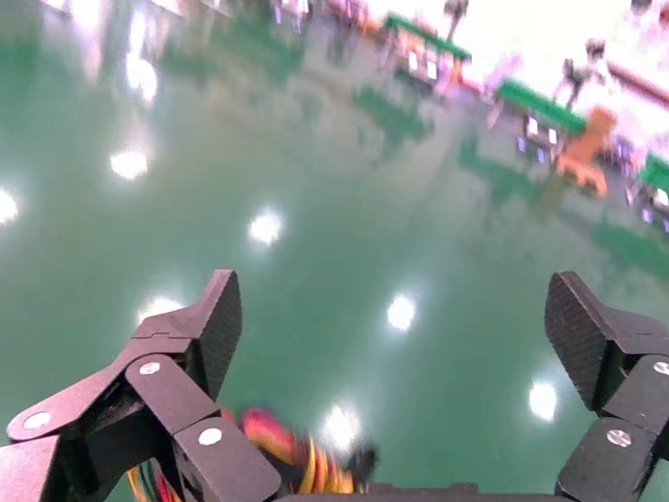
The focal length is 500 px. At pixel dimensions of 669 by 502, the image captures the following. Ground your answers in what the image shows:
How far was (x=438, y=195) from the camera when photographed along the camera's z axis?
3150mm

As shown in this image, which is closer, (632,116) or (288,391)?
(288,391)

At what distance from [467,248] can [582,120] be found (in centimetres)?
285.5

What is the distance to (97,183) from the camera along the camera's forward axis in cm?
197.8

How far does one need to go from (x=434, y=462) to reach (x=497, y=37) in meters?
4.925

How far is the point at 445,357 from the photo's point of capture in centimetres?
199.4

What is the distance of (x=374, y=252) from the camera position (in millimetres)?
2396

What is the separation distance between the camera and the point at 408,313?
6.996 feet

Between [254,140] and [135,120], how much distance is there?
61.1cm

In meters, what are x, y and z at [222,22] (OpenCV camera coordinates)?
(-0.896, -1.847, 4.097)

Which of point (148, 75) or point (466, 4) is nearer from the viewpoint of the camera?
point (148, 75)

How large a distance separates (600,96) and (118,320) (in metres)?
5.401

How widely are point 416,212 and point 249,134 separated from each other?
1.036m

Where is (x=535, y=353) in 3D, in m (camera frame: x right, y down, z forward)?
(0.933, 0.475, 2.257)

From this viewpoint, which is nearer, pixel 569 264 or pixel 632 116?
pixel 569 264

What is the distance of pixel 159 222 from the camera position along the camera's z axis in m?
1.934

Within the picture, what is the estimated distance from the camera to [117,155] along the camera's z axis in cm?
217.2

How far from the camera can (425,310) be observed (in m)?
2.192

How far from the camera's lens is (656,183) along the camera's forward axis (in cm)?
487.1

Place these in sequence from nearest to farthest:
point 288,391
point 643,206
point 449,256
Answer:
point 288,391, point 449,256, point 643,206

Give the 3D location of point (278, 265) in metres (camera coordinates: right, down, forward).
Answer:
(-0.224, 0.059, 2.060)

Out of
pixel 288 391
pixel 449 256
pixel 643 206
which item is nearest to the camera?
pixel 288 391

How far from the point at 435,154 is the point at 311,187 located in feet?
4.576
